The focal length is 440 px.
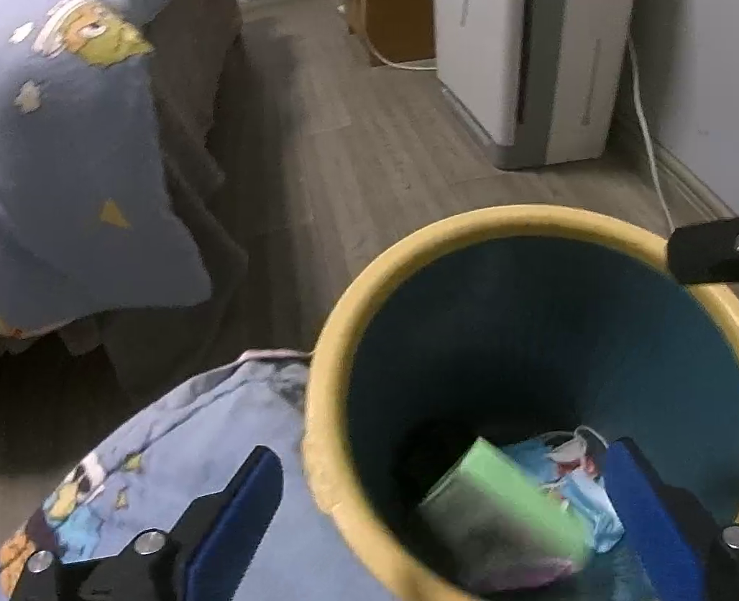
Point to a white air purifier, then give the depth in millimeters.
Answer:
(538, 12), 526 millimeters

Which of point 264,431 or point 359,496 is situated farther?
point 264,431

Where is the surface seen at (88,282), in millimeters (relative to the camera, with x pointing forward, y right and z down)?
(368, -277, -22)

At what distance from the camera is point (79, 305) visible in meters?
0.38

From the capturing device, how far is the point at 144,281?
0.39m

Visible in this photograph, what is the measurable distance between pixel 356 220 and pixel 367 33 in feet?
2.40

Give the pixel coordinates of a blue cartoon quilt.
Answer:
(14,142)

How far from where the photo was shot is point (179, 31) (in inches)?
25.30

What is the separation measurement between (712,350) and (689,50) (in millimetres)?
594

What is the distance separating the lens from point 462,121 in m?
0.87

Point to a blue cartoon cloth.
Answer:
(172,516)

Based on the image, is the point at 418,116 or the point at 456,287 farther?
the point at 418,116

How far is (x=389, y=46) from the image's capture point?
3.712ft

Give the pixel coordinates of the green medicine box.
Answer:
(502,512)

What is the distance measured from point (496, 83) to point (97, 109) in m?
0.60

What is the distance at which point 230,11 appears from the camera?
1316 mm

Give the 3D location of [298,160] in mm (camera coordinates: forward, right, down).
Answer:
(858, -149, -280)

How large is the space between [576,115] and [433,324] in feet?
1.99

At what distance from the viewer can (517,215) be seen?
0.887ft

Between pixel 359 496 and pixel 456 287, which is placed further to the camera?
pixel 456 287

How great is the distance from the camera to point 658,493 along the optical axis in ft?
0.24
